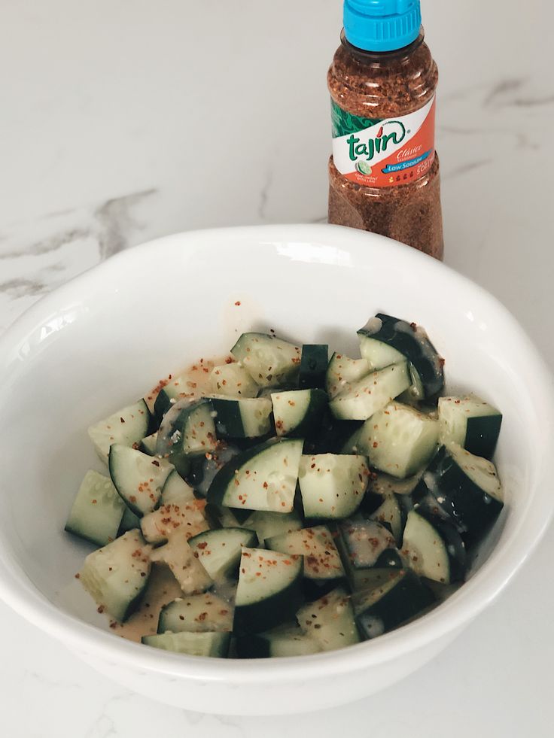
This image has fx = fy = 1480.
- Depth of the diced cucumber at pixel <464, 490> from the viewer in mm? A rough figure will do.
- Roughly 625 millimeters.
- What's the range from the camera to the bottle label at pixel <384, 146> in mm? A rough figure will do.
- Roughly 697 millimeters.
- In three-dimensional space, how far apart are the bottle label at pixel <384, 146> and the bottle neck at pixel <382, 54> in mm? A rough figure will do.
- Roughly 44 millimeters.
- Compute the norm of the vector from the diced cucumber at pixel <464, 490> to the point at <507, 563>. Answer in mm. A rough figure will do.
- Roughly 58 millimeters.
- Estimate the distance between the camera and the bottle neck at pixel <382, 54>. Answer in mm. A rough figure will do.
- Roughly 676 millimeters.
- Are the camera and the point at <507, 563> less than 1000 millimeters apart?
- Yep.
